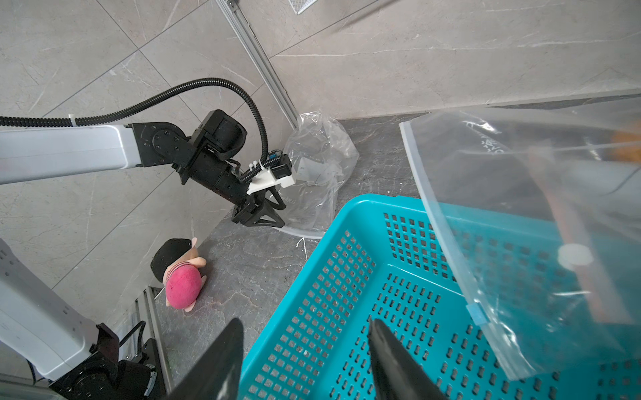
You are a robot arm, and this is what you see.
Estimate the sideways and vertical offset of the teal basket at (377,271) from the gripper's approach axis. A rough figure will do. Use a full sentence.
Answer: The sideways and vertical offset from the gripper's axis to the teal basket at (377,271) is 97 millimeters to the right and 144 millimeters down.
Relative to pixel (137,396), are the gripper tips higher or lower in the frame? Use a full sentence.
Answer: In the frame, the gripper tips appear higher than pixel (137,396).
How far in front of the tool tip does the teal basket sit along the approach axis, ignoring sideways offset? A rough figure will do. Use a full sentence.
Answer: Depth-wise, along the approach, the teal basket lies in front of the fingers by 187 millimeters.
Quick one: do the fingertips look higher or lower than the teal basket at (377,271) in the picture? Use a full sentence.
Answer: In the picture, the fingertips appear lower than the teal basket at (377,271).
